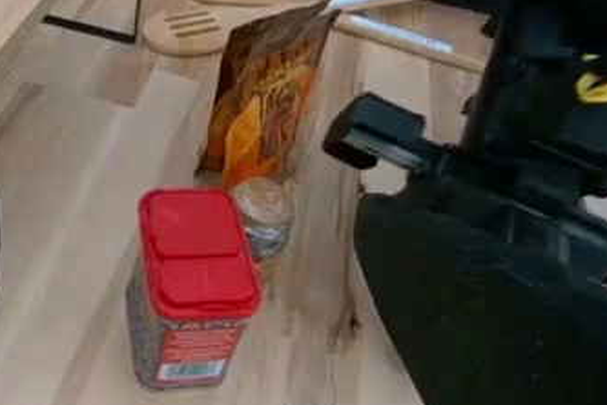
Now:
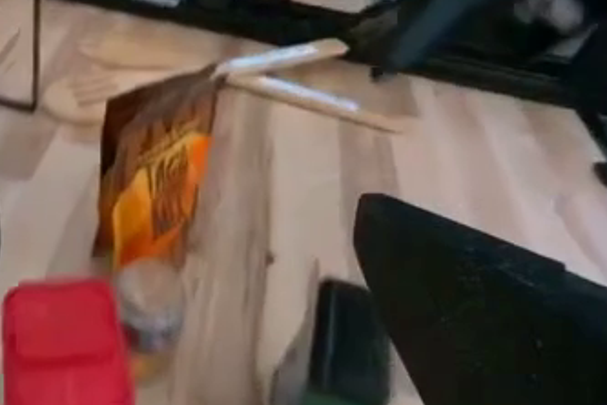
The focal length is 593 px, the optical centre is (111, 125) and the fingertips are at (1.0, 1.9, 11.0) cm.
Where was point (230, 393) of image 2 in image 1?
[325, 302]
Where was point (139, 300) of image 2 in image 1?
[253, 211]
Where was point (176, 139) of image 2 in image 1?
[288, 70]
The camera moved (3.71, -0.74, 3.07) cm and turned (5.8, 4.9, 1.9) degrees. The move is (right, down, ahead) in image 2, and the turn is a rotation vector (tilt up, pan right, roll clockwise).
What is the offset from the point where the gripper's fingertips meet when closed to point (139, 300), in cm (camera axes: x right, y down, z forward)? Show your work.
Same point in image 1: (253, 211)
Lens distortion: small
Without the rotation = (253, 211) rotated by (-5.8, -4.9, -1.9) degrees = (206, 267)
Shift in x = 206 - 139 = 67 px
Pixels from centre = 206 - 111 = 95 px
Depth = (focal length * move right - pixels from centre * move ahead) / shift = (593 * 3.71 - 95 * 3.07) / 67 = (2200.03 - 291.65) / 67 = 1908.38 / 67 = 28.5 cm
Right of the camera = (x - centre x) * depth / focal length = (139 - 111) * 28.5 / 593 = 1.3 cm
Down from the camera = (y - centre y) * depth / focal length = (300 - 125) * 28.5 / 593 = 8.4 cm
Offset = (right, down, depth) - fingertips = (1.3, 8.4, 28.5) - (1.0, 1.9, 11.0) = (0.3, 6.5, 17.5) cm
Is that point where the fingertips would close? no
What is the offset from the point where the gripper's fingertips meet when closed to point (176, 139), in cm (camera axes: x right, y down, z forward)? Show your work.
Same point in image 1: (288, 70)
Lens distortion: small
Without the rotation = (288, 70) rotated by (-5.8, -4.9, -1.9) degrees = (232, 126)
Shift in x = 232 - 176 = 56 px
Pixels from centre = 232 - 111 = 121 px
Depth = (focal length * move right - pixels from centre * move ahead) / shift = (593 * 3.71 - 121 * 3.07) / 56 = (2200.03 - 371.47) / 56 = 1828.56 / 56 = 32.7 cm
Right of the camera = (x - centre x) * depth / focal length = (176 - 111) * 32.7 / 593 = 3.6 cm
Down from the camera = (y - centre y) * depth / focal length = (139 - 125) * 32.7 / 593 = 0.8 cm
Offset = (right, down, depth) - fingertips = (3.6, 0.8, 32.7) - (1.0, 1.9, 11.0) = (2.6, -1.1, 21.7) cm
Is that point where the fingertips would close? no
